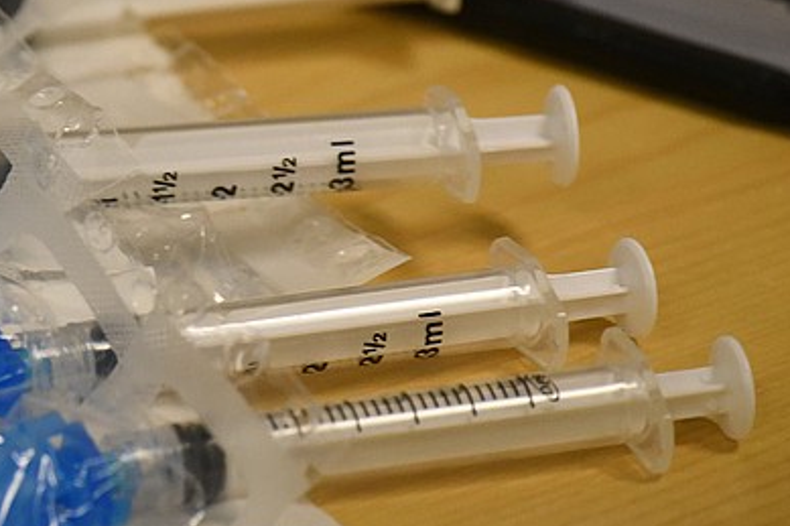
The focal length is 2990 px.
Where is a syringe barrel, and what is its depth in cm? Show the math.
Pixel: (285, 155)
Opposite edges: (78, 171), (476, 143)
Size in the image = √((476 - 78)² + (171 - 143)²) = 399 px
Physical size ≈ 5.6 cm
Depth = focal length × physical size / size in the image = 2990 × 5.6 / 399 = 42.0 cm
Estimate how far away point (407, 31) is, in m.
0.482
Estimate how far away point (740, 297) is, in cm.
42.2
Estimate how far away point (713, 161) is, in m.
0.450
